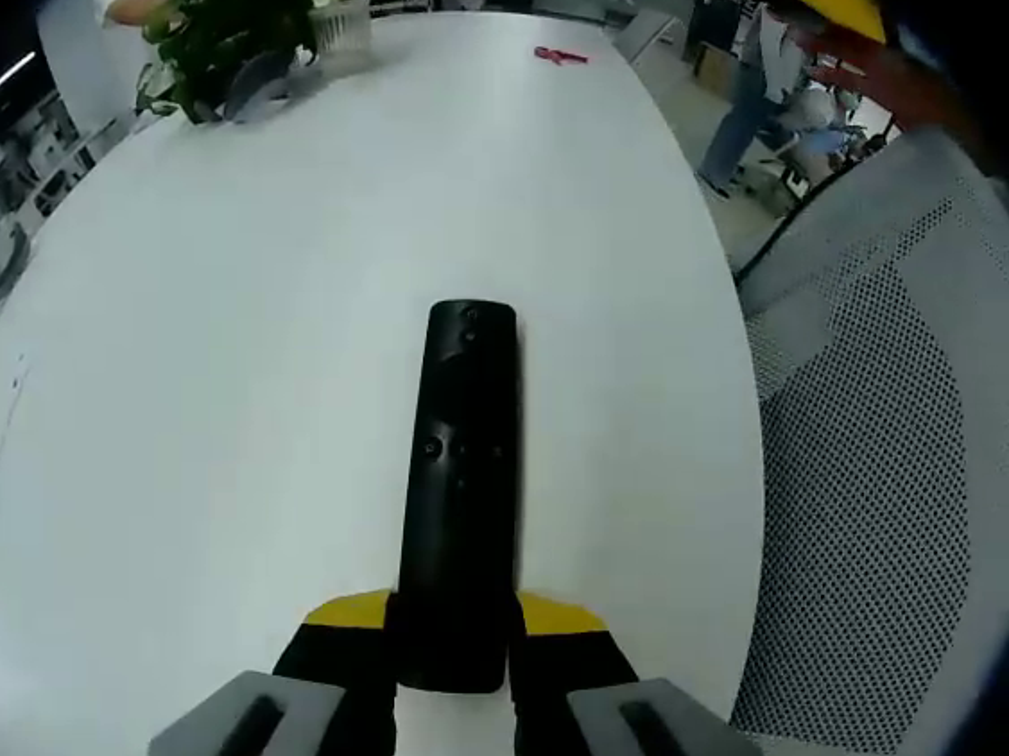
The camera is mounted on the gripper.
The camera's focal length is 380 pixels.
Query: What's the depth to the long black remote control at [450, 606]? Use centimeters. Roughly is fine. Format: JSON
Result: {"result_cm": 10}
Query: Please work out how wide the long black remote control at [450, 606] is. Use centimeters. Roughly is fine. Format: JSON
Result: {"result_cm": 4}
